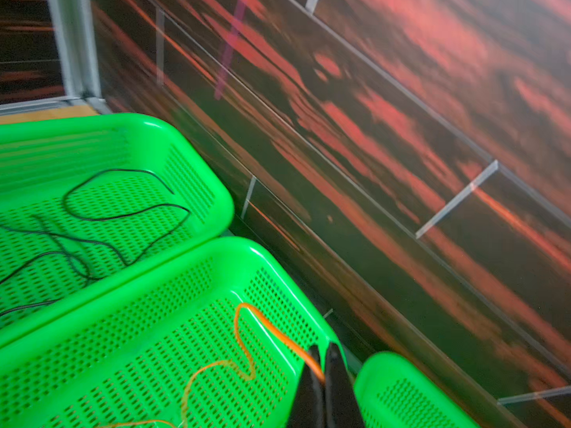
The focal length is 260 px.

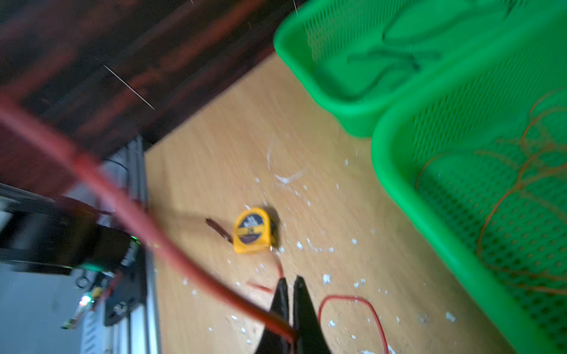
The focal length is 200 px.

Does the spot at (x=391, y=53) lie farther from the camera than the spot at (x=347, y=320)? yes
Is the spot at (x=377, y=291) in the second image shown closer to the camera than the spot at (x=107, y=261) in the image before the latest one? yes
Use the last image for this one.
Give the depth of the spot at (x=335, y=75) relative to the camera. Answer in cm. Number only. 38
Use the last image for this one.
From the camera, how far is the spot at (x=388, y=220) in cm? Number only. 24
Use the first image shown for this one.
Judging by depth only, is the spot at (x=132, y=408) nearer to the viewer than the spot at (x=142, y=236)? yes
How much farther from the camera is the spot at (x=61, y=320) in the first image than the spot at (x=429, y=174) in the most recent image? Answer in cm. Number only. 5
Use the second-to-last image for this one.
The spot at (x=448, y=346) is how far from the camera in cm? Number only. 33
